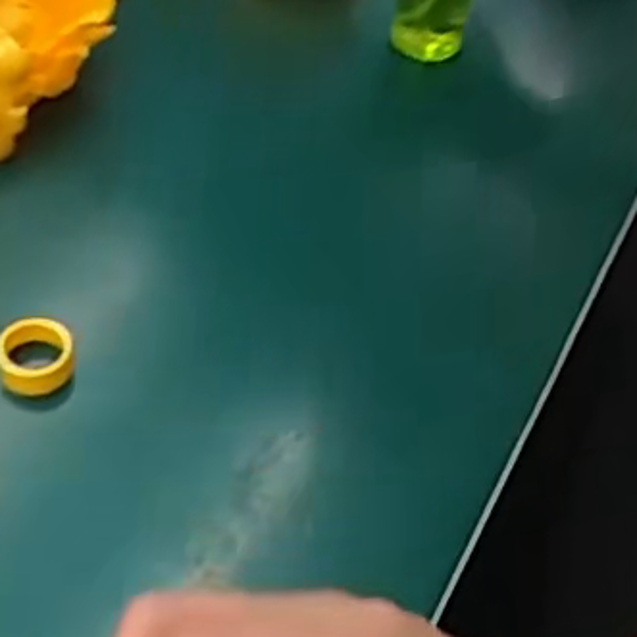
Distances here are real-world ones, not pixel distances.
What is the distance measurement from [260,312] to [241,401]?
0.246ft

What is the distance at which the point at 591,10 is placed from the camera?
2.527 feet

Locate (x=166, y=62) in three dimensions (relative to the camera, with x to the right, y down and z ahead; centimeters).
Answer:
(-7.8, -13.1, 59.6)

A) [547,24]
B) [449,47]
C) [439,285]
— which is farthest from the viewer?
[439,285]

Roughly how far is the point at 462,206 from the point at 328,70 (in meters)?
0.210

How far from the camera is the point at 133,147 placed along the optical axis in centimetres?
65.0

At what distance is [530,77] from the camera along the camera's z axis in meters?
0.775

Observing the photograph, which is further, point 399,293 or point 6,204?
point 399,293

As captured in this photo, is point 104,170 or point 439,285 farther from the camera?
point 439,285

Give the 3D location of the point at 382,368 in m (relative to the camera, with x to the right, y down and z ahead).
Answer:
(0.047, 0.037, 0.858)

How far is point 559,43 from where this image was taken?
30.38 inches

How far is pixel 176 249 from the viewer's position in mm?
725

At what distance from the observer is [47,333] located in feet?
1.348

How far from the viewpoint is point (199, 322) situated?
0.783 m

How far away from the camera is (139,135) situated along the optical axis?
64.0 centimetres

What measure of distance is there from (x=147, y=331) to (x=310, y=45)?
243 mm

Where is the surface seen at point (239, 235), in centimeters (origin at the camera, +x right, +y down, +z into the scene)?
(-5.0, -5.2, 73.3)

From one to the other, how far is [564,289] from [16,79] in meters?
0.546

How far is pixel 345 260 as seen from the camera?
78.8 cm

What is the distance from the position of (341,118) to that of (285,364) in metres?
0.209

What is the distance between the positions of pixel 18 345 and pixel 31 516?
41.6 cm

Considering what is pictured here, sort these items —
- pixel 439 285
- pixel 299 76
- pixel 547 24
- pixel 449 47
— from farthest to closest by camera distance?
1. pixel 439 285
2. pixel 547 24
3. pixel 299 76
4. pixel 449 47

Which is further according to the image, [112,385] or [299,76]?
[112,385]
